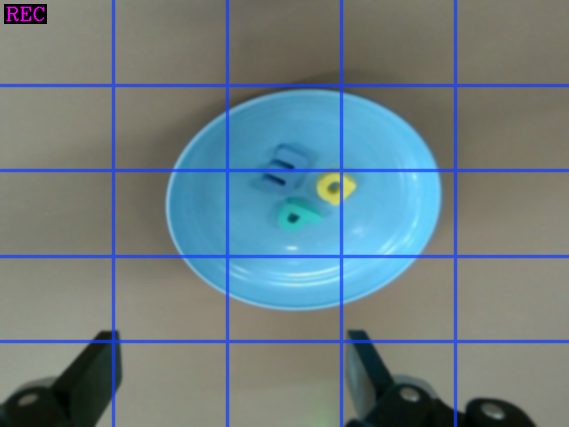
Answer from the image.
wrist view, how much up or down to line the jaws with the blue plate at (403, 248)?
You need 0.7 cm up.
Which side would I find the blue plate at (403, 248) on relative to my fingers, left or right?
My answer: right.
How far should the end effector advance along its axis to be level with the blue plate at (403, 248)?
That'd be 13.8 cm.
